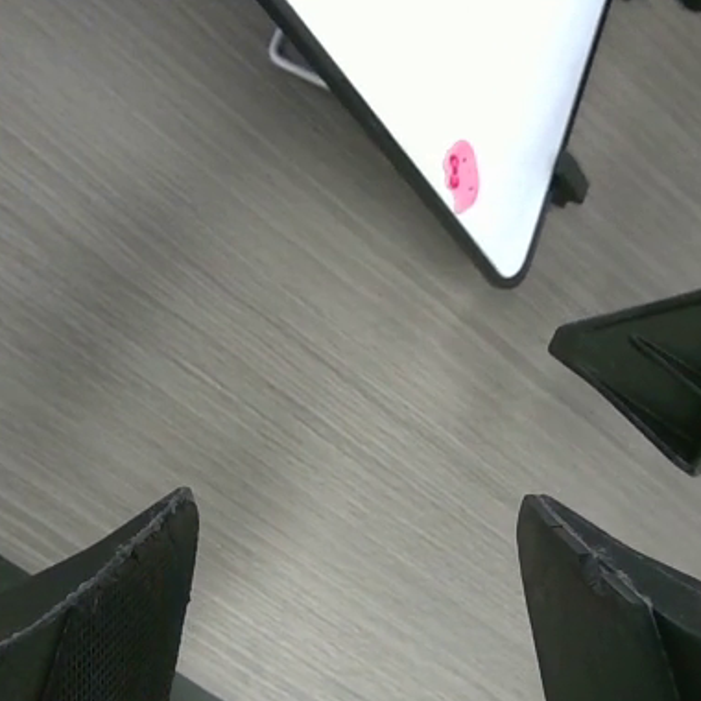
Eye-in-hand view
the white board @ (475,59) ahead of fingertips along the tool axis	219 millimetres.
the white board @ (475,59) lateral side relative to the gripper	Right.
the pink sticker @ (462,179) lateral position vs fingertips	39 millimetres right.
